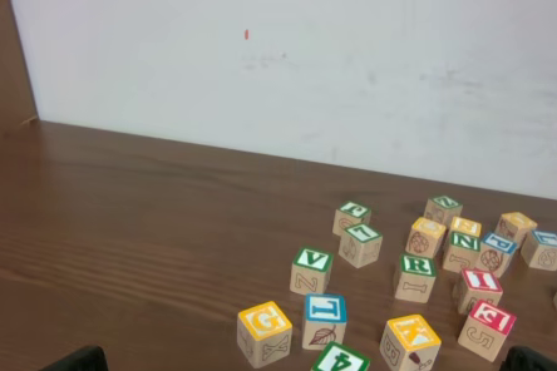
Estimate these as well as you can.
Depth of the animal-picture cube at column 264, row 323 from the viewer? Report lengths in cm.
28.7 cm

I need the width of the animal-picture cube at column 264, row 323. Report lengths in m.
0.041 m

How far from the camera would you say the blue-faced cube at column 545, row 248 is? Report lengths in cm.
41.9 cm

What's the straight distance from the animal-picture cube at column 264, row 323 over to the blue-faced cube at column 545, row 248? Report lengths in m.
0.311 m

